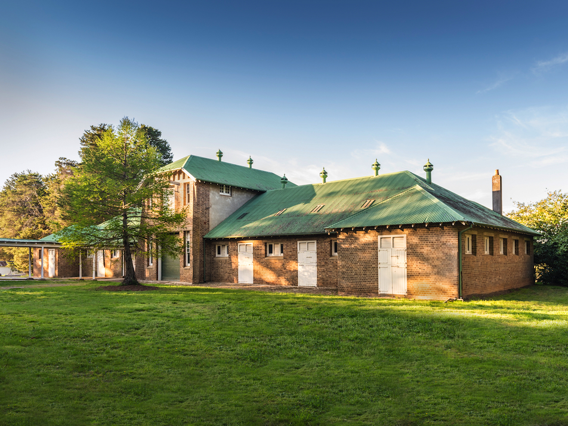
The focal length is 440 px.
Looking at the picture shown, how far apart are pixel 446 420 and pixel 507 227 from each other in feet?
53.0

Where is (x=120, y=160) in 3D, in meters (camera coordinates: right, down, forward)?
(-7.82, -2.50, 21.20)

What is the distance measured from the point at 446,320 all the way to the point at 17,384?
9.21 meters

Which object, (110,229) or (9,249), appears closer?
(110,229)

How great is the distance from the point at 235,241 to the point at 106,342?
16.0 meters

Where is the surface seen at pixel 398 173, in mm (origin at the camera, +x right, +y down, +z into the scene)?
(5952, -2034, 23134)

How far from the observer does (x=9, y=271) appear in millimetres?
53113

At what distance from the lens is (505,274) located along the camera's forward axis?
19885mm

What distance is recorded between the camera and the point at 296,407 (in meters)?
5.62

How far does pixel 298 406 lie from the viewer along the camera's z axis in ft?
18.5

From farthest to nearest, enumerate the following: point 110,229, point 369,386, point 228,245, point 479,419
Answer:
point 228,245 → point 110,229 → point 369,386 → point 479,419

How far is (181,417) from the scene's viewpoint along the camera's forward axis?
5295 mm

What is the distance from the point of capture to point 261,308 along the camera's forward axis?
43.3ft

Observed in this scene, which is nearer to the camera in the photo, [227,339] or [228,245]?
[227,339]

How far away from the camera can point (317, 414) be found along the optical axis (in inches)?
213

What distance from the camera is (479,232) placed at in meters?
17.4

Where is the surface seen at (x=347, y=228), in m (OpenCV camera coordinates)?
(2.63, 0.66, 18.35)

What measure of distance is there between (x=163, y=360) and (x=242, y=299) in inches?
323

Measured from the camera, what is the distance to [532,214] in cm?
2990

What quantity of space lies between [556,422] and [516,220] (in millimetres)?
29474

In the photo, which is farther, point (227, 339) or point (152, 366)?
point (227, 339)

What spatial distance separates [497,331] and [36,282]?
83.9ft

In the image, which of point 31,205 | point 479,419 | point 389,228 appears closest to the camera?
point 479,419
